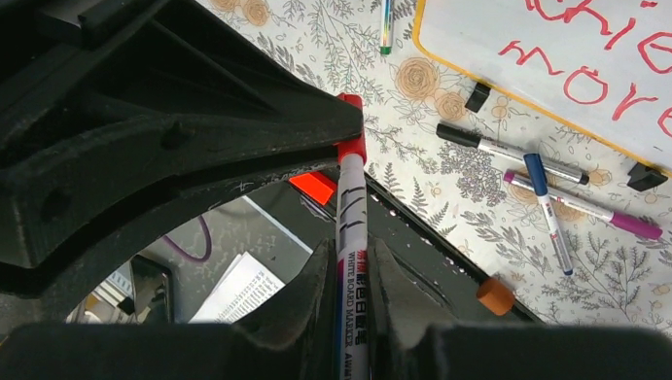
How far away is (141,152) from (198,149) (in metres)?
0.019

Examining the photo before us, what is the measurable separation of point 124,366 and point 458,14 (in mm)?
302

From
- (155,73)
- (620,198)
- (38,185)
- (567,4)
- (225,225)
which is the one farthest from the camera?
(225,225)

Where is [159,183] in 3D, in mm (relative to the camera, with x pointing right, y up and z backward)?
(-49, 2, -120)

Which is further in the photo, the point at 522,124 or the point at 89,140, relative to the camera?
the point at 522,124

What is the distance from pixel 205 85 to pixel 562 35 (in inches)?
8.65

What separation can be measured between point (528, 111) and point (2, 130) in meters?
0.369

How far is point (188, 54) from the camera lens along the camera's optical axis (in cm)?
13.1

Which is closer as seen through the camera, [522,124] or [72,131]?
[72,131]

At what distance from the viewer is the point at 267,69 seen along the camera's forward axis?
15.4cm

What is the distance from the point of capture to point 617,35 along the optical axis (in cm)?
22.6

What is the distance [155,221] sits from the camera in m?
0.121

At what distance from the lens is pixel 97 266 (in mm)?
109

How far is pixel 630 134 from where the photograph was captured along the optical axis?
30.1 cm

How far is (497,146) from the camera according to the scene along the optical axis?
0.378 m

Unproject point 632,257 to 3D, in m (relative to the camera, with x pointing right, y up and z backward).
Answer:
(0.280, -0.063, -0.381)

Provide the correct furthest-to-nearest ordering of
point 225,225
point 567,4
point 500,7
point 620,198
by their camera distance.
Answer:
point 225,225
point 620,198
point 500,7
point 567,4

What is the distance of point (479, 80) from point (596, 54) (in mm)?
105

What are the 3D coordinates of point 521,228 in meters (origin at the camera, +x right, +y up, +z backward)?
(0.187, -0.039, -0.413)

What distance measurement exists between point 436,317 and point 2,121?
0.288 ft

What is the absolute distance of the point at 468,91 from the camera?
14.73 inches

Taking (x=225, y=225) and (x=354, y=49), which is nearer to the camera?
(x=354, y=49)

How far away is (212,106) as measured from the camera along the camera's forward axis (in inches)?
5.26
